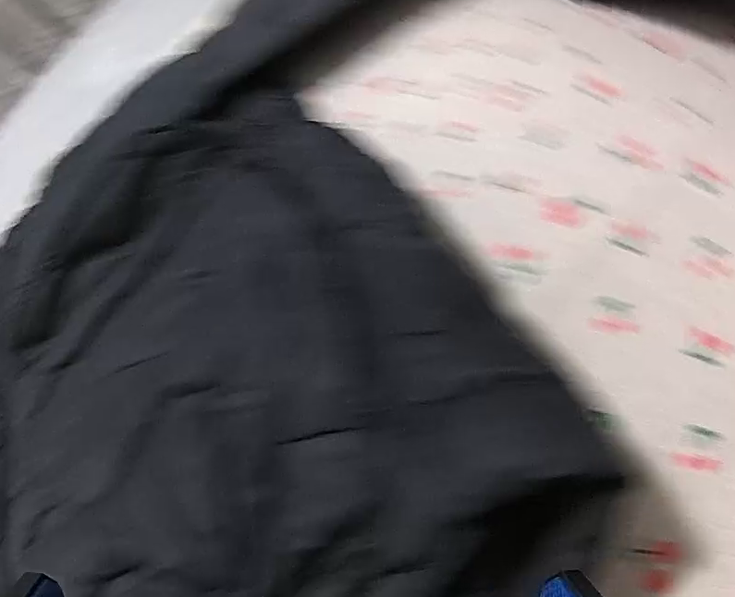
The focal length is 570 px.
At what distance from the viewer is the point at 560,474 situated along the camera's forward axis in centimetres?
14.0

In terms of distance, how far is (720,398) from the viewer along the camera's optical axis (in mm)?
153

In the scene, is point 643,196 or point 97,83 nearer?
point 643,196

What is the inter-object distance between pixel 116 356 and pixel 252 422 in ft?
0.357

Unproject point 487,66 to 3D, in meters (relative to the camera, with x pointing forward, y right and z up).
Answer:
(0.306, 0.071, 0.136)

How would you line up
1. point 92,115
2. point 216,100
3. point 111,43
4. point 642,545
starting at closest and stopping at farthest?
point 642,545 < point 216,100 < point 92,115 < point 111,43

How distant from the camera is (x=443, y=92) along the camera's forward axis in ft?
1.021

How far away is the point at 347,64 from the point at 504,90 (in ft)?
0.459

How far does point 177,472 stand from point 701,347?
19.8 cm

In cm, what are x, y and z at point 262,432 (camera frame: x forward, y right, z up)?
(19.7, -3.8, -4.8)

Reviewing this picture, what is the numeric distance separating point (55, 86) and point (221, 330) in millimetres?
1118

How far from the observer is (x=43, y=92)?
43.30 inches

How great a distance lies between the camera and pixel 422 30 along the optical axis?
36.5cm

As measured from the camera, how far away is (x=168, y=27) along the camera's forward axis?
2.519ft

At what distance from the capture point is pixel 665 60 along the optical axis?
0.241 m

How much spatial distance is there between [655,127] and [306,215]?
0.542ft

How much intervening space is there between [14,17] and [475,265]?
269.5cm

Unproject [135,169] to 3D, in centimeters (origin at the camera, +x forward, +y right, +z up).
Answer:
(34.0, -14.6, 8.8)

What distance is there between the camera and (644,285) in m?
0.189

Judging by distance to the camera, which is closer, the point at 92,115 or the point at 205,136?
the point at 205,136

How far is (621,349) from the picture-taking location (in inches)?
7.09

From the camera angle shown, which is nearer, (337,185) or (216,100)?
(337,185)

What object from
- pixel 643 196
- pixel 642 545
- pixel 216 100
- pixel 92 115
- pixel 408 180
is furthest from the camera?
pixel 92 115
